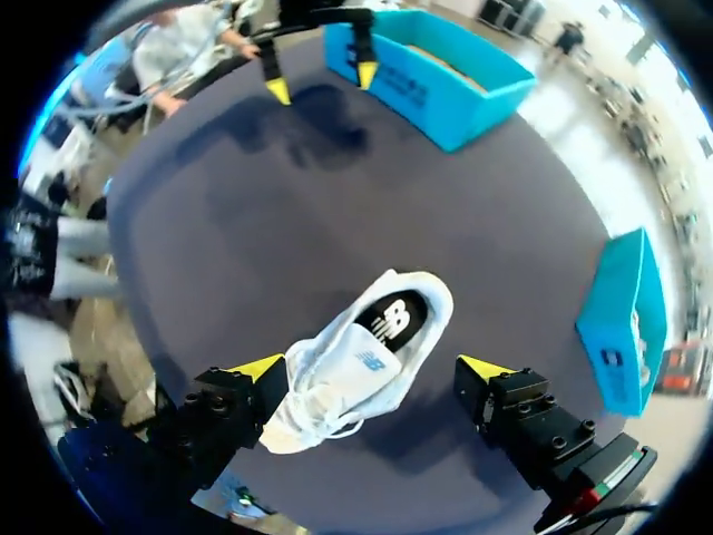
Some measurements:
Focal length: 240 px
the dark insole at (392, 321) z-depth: 25.8 cm
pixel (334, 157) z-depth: 33.6 cm
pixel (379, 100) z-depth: 36.9 cm
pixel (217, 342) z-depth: 27.2 cm
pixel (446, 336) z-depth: 30.5 cm
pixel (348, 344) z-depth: 19.9 cm
